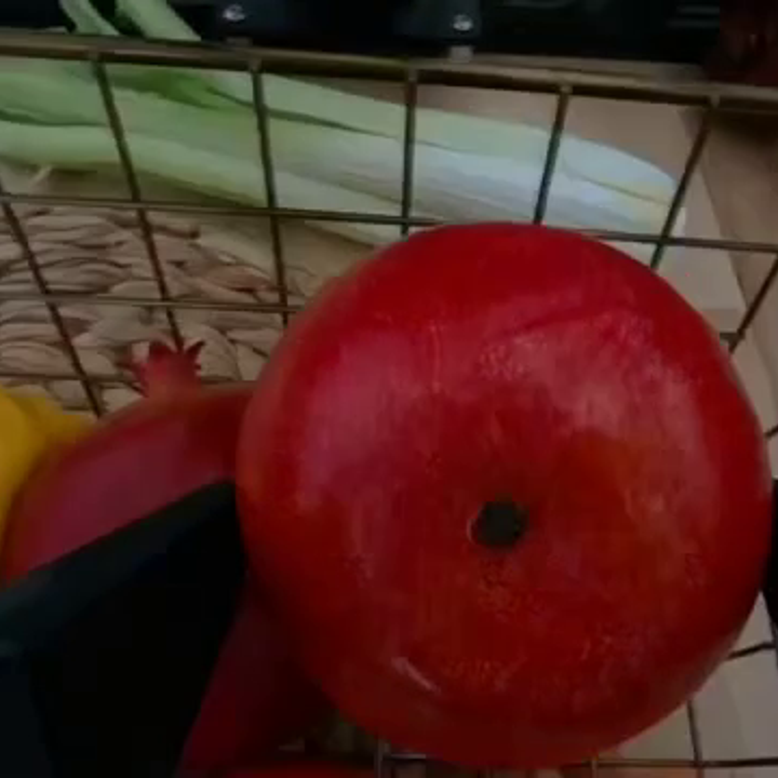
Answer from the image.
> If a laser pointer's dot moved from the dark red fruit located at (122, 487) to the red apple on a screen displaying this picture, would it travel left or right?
right
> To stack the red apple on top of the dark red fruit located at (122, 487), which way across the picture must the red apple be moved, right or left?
left
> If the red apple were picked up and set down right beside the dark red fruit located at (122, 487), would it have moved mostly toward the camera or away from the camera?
away from the camera
